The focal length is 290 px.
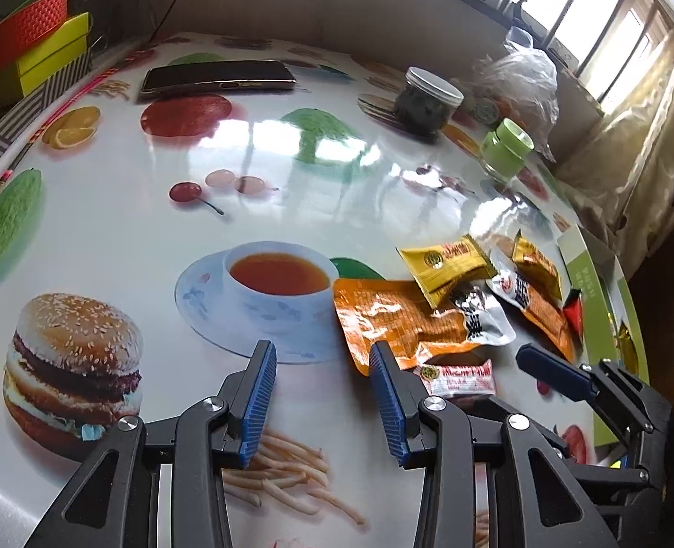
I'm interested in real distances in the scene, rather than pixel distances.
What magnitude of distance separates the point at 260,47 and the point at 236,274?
39.2cm

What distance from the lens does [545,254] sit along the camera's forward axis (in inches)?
10.08

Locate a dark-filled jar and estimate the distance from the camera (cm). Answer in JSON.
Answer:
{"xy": [425, 99], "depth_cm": 26.2}

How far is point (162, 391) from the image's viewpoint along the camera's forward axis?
102mm

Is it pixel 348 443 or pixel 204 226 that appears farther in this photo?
pixel 204 226

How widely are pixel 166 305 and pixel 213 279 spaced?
28 mm

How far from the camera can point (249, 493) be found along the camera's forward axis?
93 mm

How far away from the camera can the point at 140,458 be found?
0.05 m

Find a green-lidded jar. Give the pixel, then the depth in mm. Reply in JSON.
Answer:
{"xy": [508, 146], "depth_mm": 268}

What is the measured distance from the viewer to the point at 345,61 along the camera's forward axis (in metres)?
0.37

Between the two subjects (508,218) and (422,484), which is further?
(508,218)

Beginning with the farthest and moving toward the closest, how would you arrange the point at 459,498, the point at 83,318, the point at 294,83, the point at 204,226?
1. the point at 294,83
2. the point at 204,226
3. the point at 83,318
4. the point at 459,498

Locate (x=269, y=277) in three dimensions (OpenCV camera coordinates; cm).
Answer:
(-3.4, 0.2, 14.7)

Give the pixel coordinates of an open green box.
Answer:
(594, 298)

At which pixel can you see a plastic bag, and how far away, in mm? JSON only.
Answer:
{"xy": [520, 76], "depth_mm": 325}

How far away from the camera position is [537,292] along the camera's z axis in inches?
8.16

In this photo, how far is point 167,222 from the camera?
0.470ft

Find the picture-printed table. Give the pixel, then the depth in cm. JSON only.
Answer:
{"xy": [132, 184], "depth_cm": 14.7}

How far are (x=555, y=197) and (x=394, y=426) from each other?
476 millimetres

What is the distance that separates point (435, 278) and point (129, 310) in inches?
6.42

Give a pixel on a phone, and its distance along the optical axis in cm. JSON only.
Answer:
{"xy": [218, 78], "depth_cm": 22.4}

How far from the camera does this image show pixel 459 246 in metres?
0.18

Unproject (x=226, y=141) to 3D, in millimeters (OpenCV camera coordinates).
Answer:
(-81, -100, 191)
